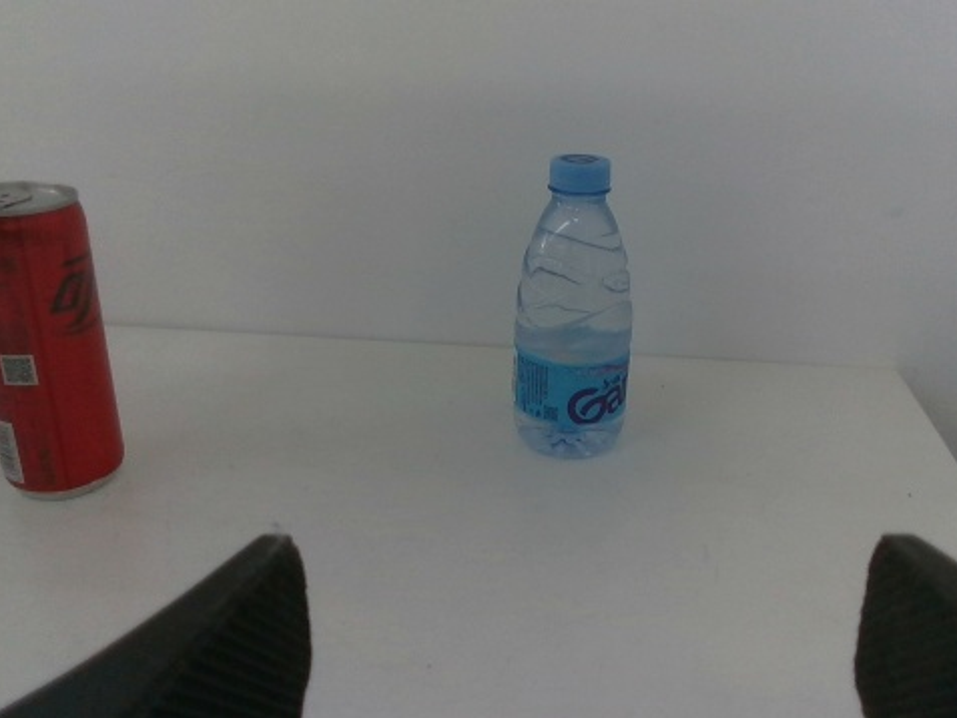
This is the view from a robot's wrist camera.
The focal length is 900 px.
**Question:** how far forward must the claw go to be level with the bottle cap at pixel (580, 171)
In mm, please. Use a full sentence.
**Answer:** The approach depth from the fingertips to the bottle cap at pixel (580, 171) is about 372 mm.

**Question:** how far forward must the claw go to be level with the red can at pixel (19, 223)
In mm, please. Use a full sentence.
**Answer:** The approach depth from the fingertips to the red can at pixel (19, 223) is about 296 mm.

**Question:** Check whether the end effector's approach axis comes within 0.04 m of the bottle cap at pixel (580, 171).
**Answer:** yes

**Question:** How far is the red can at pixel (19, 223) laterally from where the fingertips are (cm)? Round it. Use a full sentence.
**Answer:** The off-center distance of the red can at pixel (19, 223) from the gripper centerline is 24 cm left.

